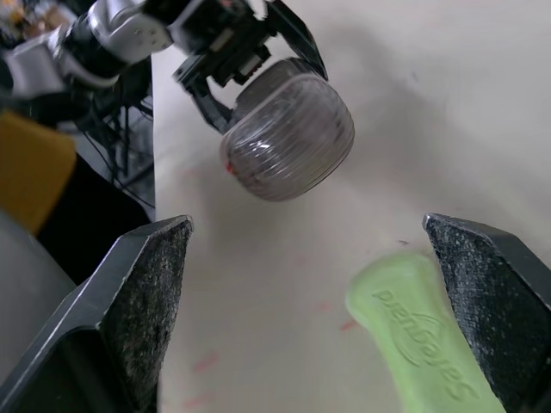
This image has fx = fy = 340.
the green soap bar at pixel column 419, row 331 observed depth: 149 millimetres
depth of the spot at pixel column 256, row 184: 178 millimetres
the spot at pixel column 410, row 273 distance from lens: 161 millimetres
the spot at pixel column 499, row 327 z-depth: 69 millimetres
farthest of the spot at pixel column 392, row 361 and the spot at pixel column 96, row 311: The spot at pixel column 392, row 361
